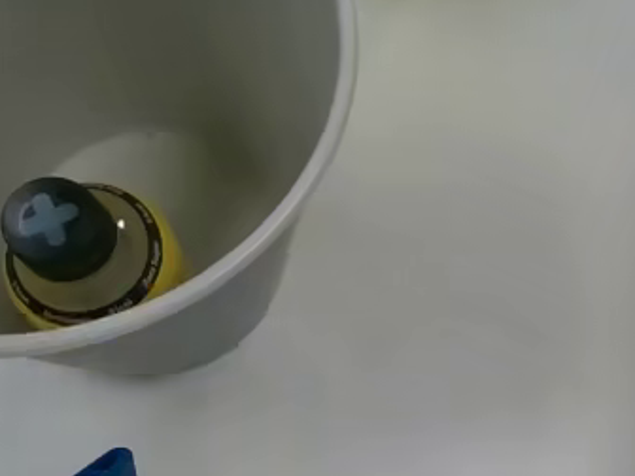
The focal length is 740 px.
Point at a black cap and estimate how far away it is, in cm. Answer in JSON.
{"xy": [59, 229], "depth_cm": 25.2}
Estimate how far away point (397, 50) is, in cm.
51.8
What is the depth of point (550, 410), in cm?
45.2
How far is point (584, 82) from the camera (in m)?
0.535
